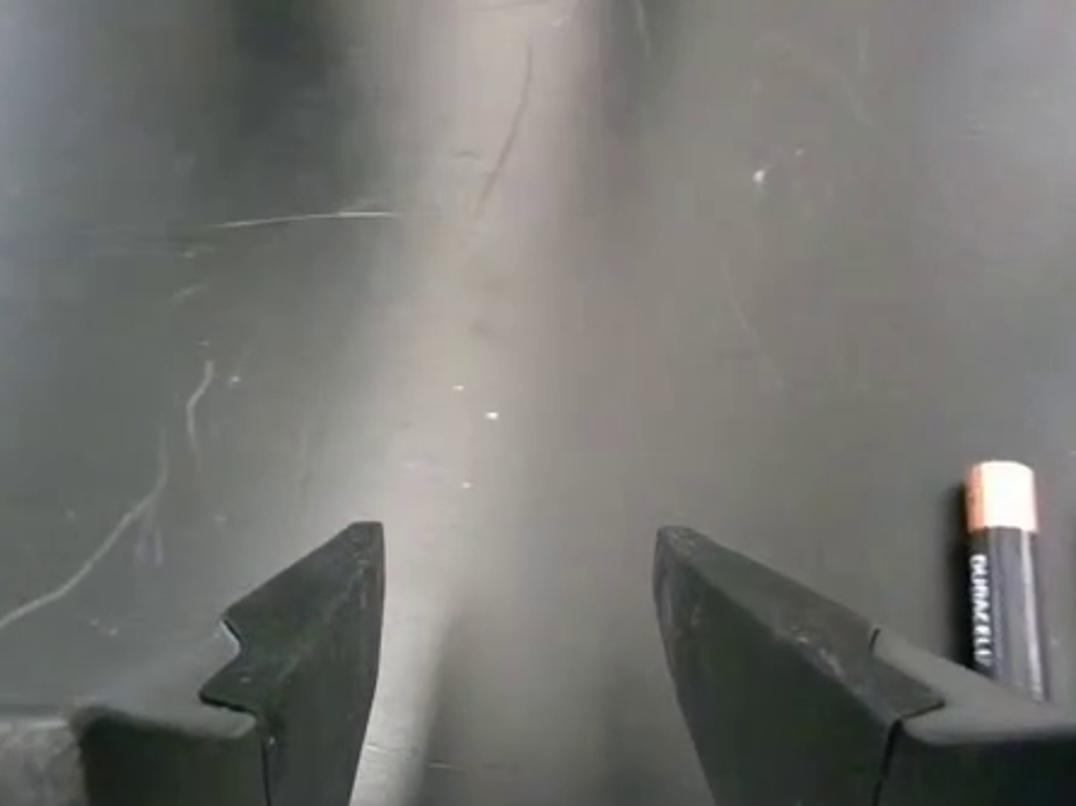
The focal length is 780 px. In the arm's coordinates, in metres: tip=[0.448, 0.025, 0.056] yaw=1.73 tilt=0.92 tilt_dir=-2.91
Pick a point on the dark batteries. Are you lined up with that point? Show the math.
Dark batteries: pixel (1007, 592)
Spot straight below the gripper: (529, 667)
Offset right in the image ≈ 0.088 m
Offset up in the image ≈ 0.008 m
Image right, in the arm's axes = (cos(yaw), sin(yaw)) = (cos(1.73), sin(1.73)) = (-0.159, 0.987)
Image up, in the arm's axes = (-sin(yaw), cos(yaw)) = (-0.987, -0.159)
Move = offset right * image right + offset up * image up = 0.088 * (-0.159, 0.987) + 0.008 * (-0.987, -0.159) = (-0.022, 0.086) m
Goal = tip + move = (0.448, 0.025) + (-0.022, 0.086) = (0.426, 0.111) m
Length of the move = sqrt((-0.022)^2 + 0.086^2) = 0.089 m
Lined up (within 0.02 m)? 0.089 >= 0.02, so no
